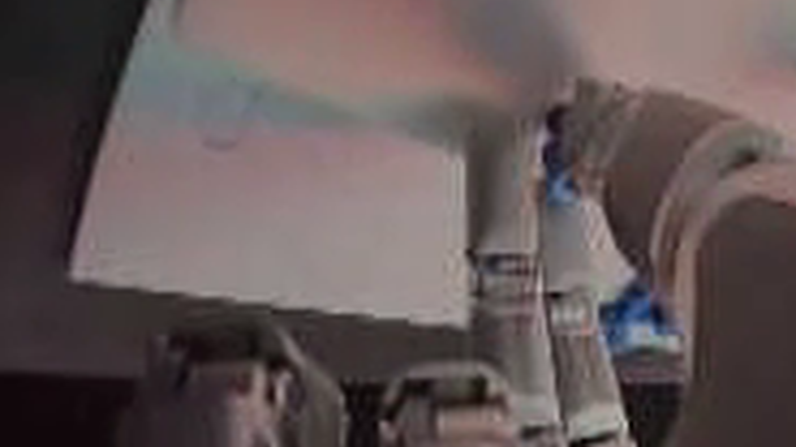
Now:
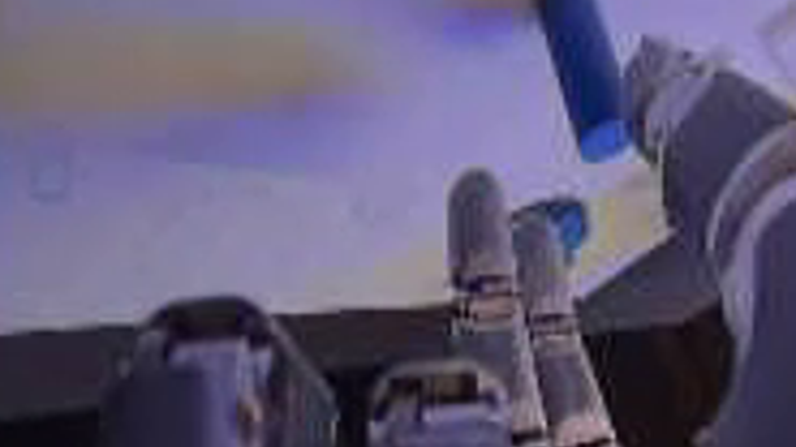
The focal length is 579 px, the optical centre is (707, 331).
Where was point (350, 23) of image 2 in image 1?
[633, 35]
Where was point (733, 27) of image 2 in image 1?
out of view
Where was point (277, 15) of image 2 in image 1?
[568, 2]
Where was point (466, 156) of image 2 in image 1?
hidden
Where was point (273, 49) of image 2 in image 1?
[546, 39]
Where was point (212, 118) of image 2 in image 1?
[446, 96]
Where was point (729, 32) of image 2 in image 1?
out of view
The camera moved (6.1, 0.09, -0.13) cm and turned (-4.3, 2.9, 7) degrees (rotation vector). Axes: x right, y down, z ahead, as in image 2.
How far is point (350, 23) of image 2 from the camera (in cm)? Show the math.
Match in image 1: (633, 35)
Lens distortion: too large to triangulate
Estimated depth ≈ 12.5 cm
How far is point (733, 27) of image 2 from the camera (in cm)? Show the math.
Match in image 1: out of view, so can't triangulate
Estimated depth ≈ 21.6 cm
